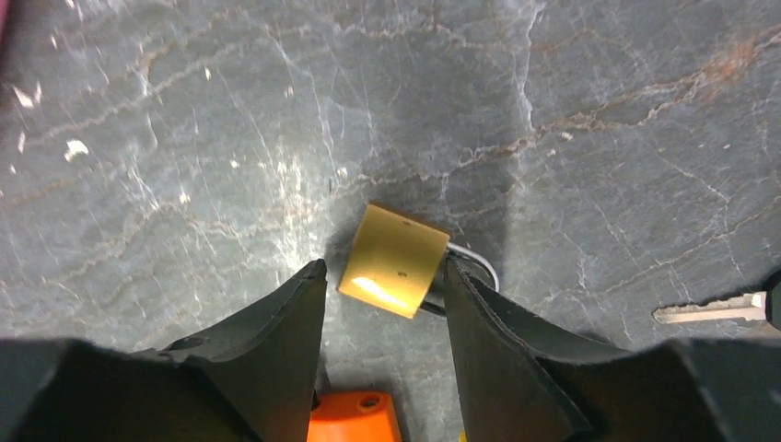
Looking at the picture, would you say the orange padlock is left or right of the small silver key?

Left.

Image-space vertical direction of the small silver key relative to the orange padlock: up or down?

Up.

